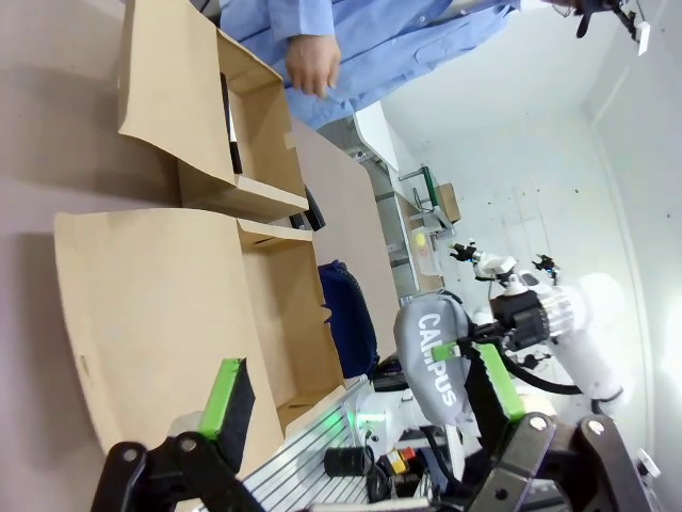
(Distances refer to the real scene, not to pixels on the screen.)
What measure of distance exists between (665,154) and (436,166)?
6.647 ft

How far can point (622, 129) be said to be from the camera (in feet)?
8.010

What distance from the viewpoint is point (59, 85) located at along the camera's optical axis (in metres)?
0.286

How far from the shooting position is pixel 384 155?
166.5cm

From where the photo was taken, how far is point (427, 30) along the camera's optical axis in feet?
2.253

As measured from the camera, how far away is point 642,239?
2.503 meters

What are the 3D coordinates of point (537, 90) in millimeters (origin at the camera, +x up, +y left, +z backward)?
(1370, -1573, -2604)

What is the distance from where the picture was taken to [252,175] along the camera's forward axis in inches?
23.45

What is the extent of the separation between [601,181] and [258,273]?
336.3 cm

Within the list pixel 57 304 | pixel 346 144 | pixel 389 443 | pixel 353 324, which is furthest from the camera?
pixel 346 144

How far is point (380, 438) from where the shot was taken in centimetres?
99.9

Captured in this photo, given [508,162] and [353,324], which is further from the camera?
[508,162]

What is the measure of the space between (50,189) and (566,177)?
3.534m

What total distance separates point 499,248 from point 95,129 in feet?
10.726

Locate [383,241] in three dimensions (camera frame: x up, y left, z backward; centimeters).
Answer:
(6.4, -13.4, -121.6)

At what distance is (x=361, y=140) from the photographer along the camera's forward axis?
1.407m

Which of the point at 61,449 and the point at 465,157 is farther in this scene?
the point at 465,157

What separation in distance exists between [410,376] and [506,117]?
3.120 meters

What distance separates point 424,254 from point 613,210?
194.7 centimetres

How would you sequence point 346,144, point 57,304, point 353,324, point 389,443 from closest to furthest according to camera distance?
point 57,304 → point 353,324 → point 389,443 → point 346,144

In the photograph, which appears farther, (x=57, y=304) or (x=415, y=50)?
(x=415, y=50)

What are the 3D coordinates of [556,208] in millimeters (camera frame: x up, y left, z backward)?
(459, -1867, -2966)

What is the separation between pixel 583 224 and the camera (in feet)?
9.383
